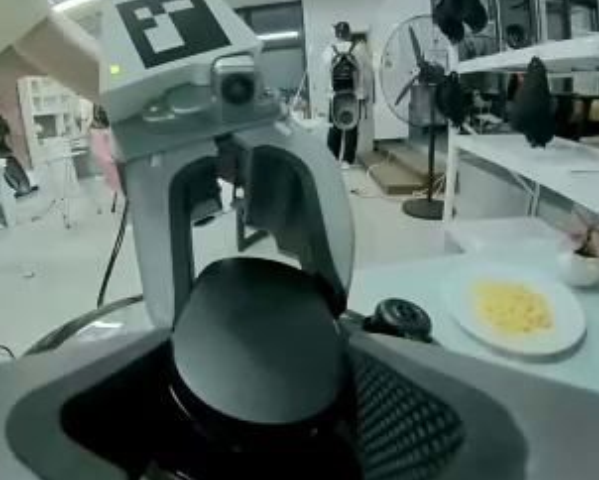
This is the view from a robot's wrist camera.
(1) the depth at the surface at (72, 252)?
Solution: 79 inches
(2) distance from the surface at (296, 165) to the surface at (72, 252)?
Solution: 101 inches
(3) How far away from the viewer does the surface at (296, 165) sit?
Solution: 6 inches
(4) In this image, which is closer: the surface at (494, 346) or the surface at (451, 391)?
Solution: the surface at (451, 391)
